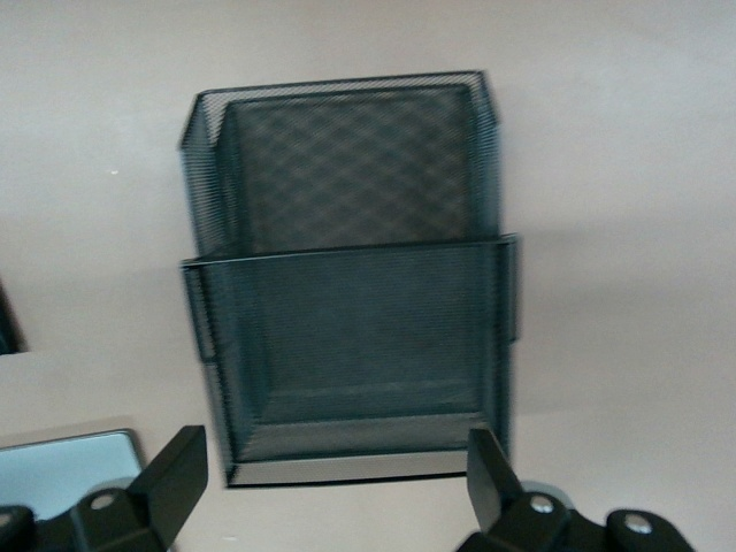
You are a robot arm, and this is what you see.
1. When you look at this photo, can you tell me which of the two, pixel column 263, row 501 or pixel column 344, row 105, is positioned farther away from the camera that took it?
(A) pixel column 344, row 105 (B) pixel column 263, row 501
B
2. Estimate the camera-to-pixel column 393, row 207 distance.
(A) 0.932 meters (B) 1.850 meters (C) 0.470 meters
C
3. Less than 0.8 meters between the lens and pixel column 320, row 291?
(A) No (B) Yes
B
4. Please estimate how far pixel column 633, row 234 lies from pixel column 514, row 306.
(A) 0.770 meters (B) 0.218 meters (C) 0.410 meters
B
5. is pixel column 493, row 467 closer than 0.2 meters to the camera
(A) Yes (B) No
A
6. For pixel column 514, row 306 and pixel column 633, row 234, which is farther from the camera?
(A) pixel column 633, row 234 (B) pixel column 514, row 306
A
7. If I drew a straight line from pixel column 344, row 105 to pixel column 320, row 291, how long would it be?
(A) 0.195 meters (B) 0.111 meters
A
